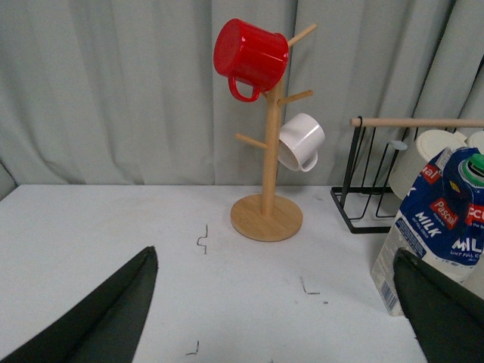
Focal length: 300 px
What distance lies between the cup at (301, 135) and the tips of the gripper (inches)? Answer: Estimated at 14.9 inches.
